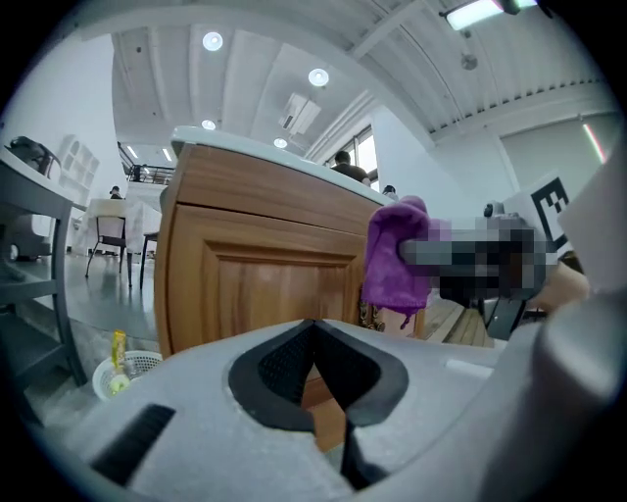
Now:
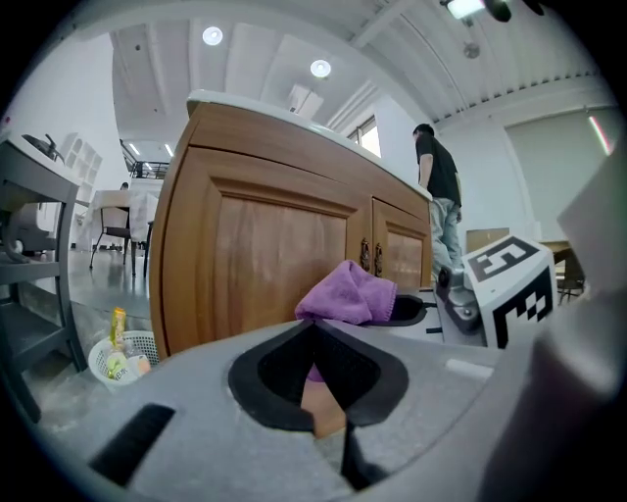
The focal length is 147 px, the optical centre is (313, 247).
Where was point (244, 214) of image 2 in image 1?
[241, 275]
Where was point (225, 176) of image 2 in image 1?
[220, 240]
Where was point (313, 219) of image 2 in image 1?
[309, 271]
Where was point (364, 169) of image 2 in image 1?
[362, 208]
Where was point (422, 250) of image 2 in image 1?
hidden
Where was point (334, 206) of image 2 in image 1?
[330, 255]
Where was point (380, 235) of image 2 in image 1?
hidden
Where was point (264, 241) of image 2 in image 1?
[262, 300]
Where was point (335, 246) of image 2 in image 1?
[331, 294]
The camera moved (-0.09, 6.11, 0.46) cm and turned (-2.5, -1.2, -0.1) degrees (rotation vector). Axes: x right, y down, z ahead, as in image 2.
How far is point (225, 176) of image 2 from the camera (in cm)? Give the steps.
In image 1: (220, 240)
Lens distortion: too large to triangulate
Estimated depth: about 13.7 cm
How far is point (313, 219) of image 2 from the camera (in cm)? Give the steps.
In image 1: (309, 271)
Lens distortion: small
Without the rotation = (309, 271) rotated by (2.5, 1.2, 0.1) degrees = (312, 264)
Shift in y = 264 - 219 = 45 px
Pixels from centre = 264 - 247 = 17 px
Depth = (focal length * move down - pixels from centre * move ahead) / shift = (147 * 6.11 - 17 * 0.46) / 45 = (898.17 - 7.82) / 45 = 890.35 / 45 = 19.8 cm
